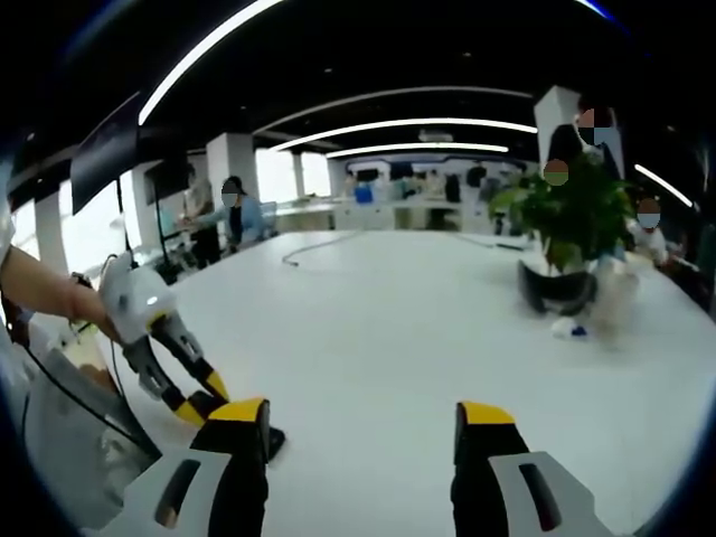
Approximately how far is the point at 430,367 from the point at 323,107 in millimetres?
3973

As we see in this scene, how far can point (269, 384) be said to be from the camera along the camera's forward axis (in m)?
0.278

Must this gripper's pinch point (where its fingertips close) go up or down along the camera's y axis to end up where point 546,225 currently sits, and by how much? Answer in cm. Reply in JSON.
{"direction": "up", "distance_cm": 18.0}

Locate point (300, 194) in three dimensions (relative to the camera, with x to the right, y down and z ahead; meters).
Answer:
(-1.288, -2.032, 4.758)

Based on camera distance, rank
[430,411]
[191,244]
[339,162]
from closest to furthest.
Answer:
[430,411], [191,244], [339,162]

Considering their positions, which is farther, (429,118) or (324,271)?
(429,118)

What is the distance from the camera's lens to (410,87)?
2382 mm

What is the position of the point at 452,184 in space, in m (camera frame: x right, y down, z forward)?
(1.312, -1.464, 2.940)

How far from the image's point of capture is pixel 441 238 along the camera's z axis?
921 mm

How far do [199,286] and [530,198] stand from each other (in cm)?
95.6

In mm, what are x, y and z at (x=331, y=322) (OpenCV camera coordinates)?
(-49, 62, 410)

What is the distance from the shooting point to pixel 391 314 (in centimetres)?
41.8

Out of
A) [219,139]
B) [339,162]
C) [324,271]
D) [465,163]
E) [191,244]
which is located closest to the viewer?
[324,271]

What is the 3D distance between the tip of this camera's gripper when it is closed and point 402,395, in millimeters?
146

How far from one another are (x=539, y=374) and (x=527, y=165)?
5.186 m

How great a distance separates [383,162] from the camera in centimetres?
458.4

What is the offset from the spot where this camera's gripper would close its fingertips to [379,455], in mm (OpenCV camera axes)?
(8, 103, 54)

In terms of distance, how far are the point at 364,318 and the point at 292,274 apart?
0.331 metres

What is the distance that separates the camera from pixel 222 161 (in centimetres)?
287.4

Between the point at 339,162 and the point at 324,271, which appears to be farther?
the point at 339,162

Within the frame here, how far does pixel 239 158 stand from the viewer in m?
3.043

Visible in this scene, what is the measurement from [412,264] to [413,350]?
0.373 metres

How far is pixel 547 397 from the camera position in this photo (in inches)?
7.67

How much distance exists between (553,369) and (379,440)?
9.90 inches

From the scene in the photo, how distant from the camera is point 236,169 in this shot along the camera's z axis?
303.8 cm

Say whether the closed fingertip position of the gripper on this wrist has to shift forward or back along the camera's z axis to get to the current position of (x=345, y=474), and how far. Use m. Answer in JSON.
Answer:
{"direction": "forward", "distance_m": 0.036}

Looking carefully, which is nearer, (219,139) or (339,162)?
(219,139)
